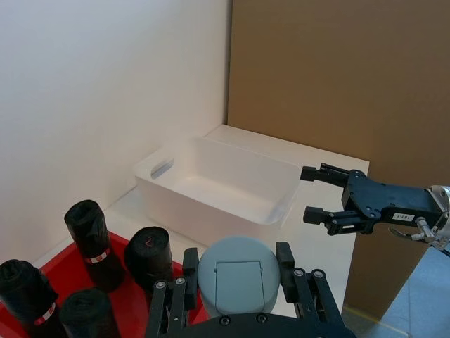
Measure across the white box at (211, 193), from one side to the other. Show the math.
Actual size ≈ 22.0 cm
Edges: (197, 241), (226, 144)
Size in pixels = √((226 − 197)² + (241 − 144)²) = 101 px
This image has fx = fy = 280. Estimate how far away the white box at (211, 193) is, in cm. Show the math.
Depth = focal length × actual size ÷ size in pixels = 280 × 22.0 ÷ 101 = 61.0 cm
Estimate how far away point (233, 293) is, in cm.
15.7
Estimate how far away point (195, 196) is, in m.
0.642
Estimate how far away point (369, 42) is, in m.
0.683
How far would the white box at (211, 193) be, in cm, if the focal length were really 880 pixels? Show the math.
Depth = focal length × actual size ÷ size in pixels = 880 × 22.0 ÷ 101 = 191.7 cm
